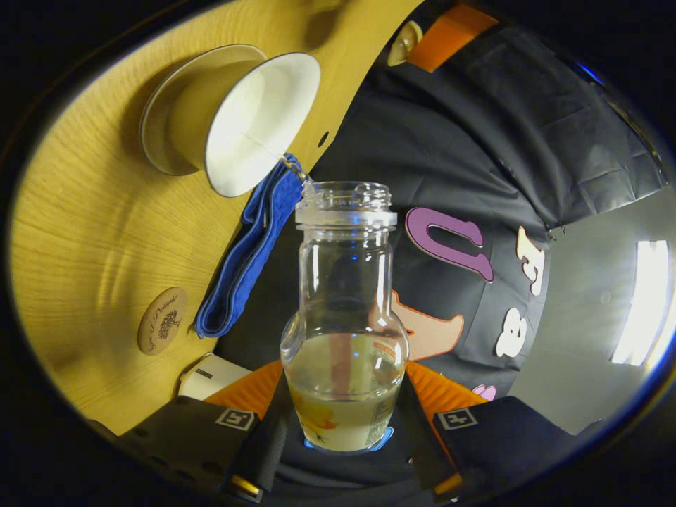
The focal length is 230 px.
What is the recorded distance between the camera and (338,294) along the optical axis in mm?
90

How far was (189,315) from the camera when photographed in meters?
0.248

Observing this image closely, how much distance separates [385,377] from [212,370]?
401 mm

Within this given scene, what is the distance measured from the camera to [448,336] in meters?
0.583

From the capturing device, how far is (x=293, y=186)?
0.414 m

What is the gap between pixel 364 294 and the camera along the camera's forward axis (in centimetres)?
9.0

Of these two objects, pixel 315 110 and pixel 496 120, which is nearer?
pixel 315 110

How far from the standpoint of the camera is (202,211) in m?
0.192

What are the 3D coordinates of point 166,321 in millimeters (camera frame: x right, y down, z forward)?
(-187, 81, 183)

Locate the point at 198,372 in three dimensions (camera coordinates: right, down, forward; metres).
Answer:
(-0.245, 0.229, 0.287)

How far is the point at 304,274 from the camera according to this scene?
0.095 meters

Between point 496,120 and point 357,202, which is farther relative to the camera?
point 496,120

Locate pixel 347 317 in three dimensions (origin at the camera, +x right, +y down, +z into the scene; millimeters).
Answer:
(4, 30, 90)

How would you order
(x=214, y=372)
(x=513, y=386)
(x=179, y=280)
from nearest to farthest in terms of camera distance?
(x=179, y=280), (x=214, y=372), (x=513, y=386)

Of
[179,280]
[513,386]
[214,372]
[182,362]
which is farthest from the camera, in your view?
[513,386]

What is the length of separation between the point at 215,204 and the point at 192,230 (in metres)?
0.042

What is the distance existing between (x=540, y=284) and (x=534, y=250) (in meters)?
0.209

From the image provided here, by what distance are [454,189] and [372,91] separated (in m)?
0.515

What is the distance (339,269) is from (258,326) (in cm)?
49.8

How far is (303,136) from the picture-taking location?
40.3 cm

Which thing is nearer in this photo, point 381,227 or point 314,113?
point 381,227

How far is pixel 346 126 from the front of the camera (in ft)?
2.301

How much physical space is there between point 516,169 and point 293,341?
106.4cm
